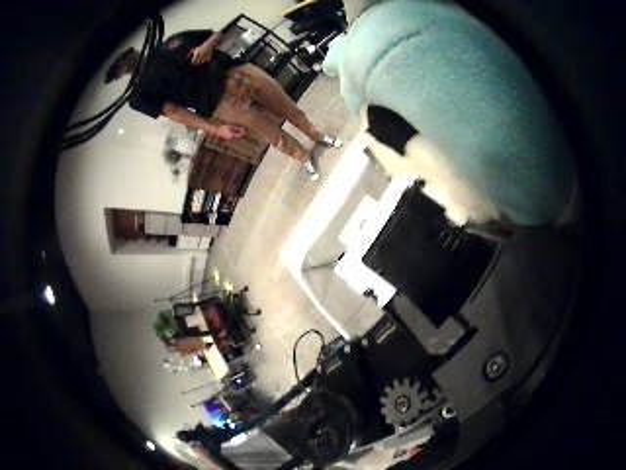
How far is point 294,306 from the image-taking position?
4.599ft

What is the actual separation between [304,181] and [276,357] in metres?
2.192

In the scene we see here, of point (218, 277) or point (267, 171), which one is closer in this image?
point (267, 171)

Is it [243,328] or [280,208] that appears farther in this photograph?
[243,328]

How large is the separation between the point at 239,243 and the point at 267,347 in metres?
1.547

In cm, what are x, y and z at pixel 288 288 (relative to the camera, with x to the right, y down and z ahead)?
(-23.2, 60.0, 145.9)

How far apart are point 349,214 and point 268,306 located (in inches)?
69.88

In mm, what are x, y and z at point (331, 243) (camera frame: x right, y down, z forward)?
(36, 22, 256)

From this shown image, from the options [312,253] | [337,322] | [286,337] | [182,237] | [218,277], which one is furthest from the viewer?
[218,277]

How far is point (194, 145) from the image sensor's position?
1347 millimetres

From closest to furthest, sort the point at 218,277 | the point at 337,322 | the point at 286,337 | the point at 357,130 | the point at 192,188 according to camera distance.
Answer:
the point at 337,322
the point at 357,130
the point at 286,337
the point at 192,188
the point at 218,277

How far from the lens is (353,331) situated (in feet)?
0.595

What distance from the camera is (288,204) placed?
152.0 cm

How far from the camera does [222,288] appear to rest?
2.382m

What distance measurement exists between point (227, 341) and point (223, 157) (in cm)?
245.4

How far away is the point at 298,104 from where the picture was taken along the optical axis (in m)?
1.584

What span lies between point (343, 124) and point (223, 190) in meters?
1.693

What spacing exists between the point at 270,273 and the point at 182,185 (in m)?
1.795

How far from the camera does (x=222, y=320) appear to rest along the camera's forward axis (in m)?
1.461

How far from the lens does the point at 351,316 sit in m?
0.209

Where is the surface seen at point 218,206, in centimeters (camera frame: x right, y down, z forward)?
(-145.0, -38.2, 205.3)

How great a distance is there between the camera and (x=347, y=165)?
33.1 cm

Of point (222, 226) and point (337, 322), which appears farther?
point (222, 226)
